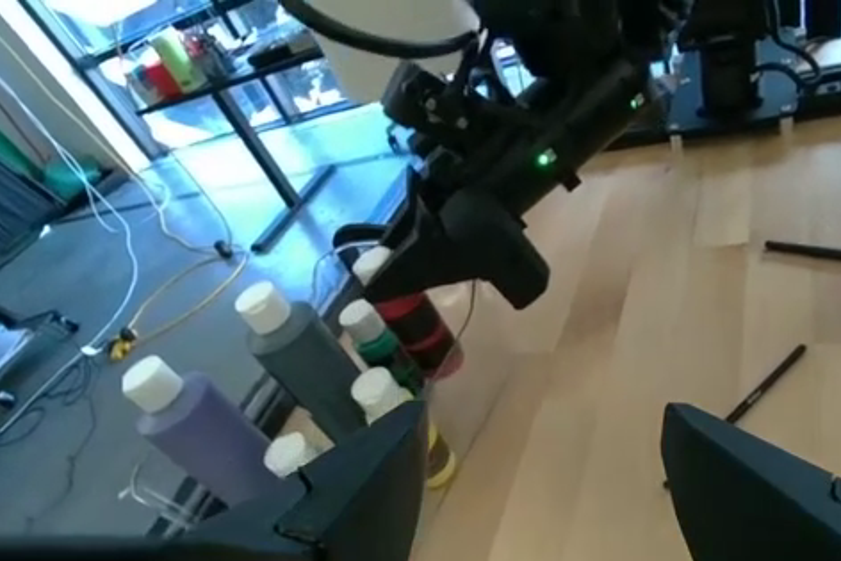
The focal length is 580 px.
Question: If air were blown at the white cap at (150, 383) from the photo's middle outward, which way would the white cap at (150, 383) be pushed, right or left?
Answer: left

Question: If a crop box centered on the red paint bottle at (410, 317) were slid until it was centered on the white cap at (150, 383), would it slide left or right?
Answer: left

